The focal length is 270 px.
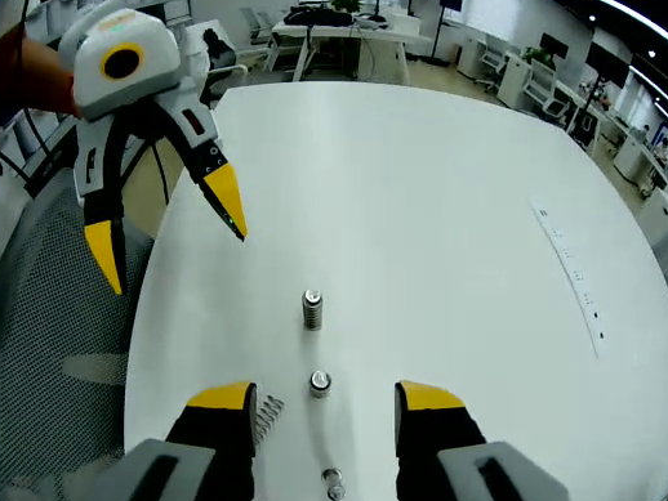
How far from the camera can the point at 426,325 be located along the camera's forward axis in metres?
0.25

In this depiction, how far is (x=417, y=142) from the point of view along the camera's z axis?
45.2cm

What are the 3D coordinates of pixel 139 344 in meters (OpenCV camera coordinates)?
(-0.199, 0.096, 0.215)

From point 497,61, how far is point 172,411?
4.58 meters

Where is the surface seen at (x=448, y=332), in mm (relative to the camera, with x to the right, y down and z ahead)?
(114, 82, 246)

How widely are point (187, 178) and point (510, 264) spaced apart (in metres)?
0.48

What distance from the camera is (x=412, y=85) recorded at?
260.7 centimetres

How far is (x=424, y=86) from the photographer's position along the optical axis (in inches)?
104.16

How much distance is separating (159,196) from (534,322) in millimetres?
1822

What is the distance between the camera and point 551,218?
1.203 ft

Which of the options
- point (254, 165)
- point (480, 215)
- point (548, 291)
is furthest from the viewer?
point (254, 165)

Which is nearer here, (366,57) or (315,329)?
(315,329)

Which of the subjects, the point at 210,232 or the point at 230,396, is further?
the point at 210,232

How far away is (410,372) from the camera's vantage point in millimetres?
222

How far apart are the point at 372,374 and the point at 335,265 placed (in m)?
0.12

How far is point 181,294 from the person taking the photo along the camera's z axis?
0.833 ft

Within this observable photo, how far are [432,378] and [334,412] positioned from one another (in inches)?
3.73

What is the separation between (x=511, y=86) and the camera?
250.3cm

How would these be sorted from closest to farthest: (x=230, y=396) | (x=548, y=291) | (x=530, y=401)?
1. (x=230, y=396)
2. (x=530, y=401)
3. (x=548, y=291)

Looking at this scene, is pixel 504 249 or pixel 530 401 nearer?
pixel 530 401

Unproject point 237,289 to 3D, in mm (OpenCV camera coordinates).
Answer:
(-98, 39, 263)

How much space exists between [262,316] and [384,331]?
0.385 ft

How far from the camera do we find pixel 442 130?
1.623 ft
